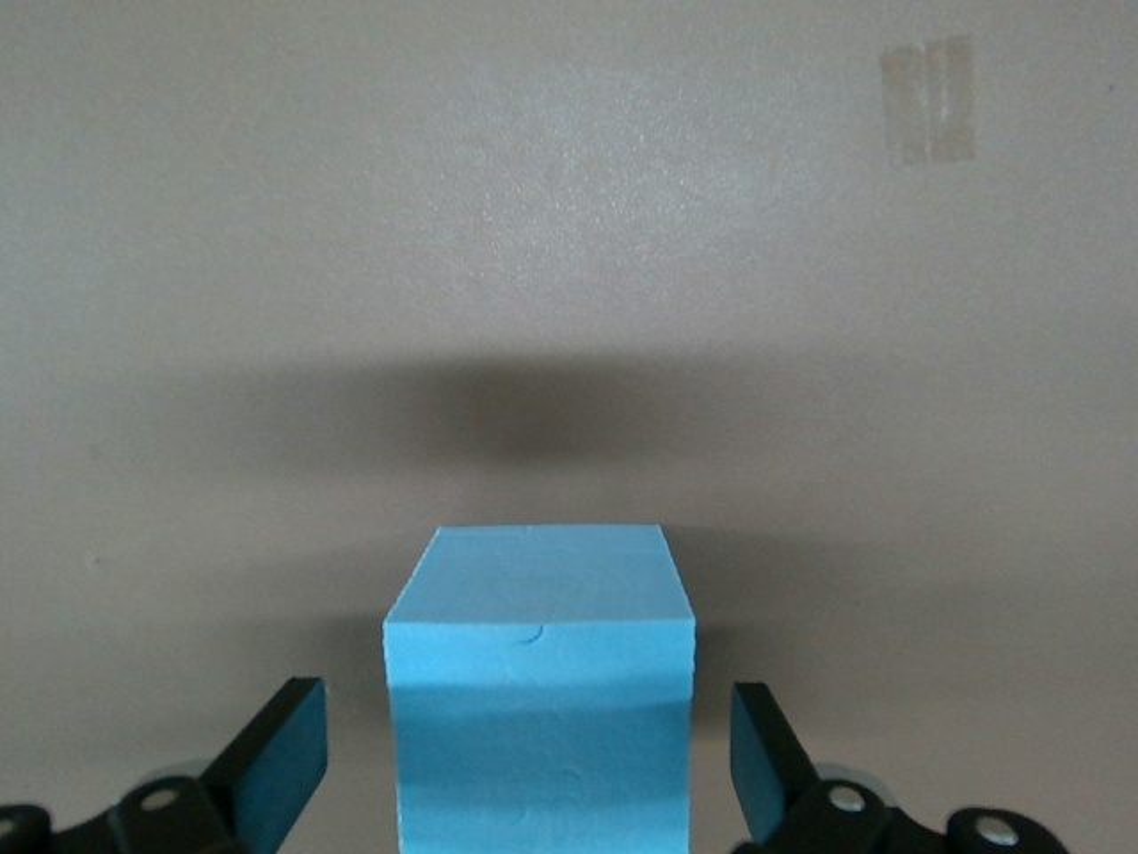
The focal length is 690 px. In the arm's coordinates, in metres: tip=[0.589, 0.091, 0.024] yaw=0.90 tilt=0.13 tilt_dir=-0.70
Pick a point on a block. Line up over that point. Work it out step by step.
Block: at (539, 703)
Going straight down, the gripper lands at: (531, 695)
Error right in the picture ~ 0.004 m
Error up in the picture ~ 0.014 m
Picture right, in the arm's axes = (cos(yaw), sin(yaw)) = (cos(0.90), sin(0.90)) = (0.622, 0.783)
Picture up, in the arm's axes = (-sin(yaw), cos(yaw)) = (-0.783, 0.622)
Move = error right * picture right + error up * picture up = 0.004 * (0.622, 0.783) + 0.014 * (-0.783, 0.622) = (-0.008, 0.012) m
Target = tip + move = (0.589, 0.091) + (-0.008, 0.012) = (0.581, 0.103) m
Distance to move = sqrt((-0.008)**2 + 0.012**2) = 0.014 m
Already lined up (within 0.02 m)? 0.014 < 0.02, so yes
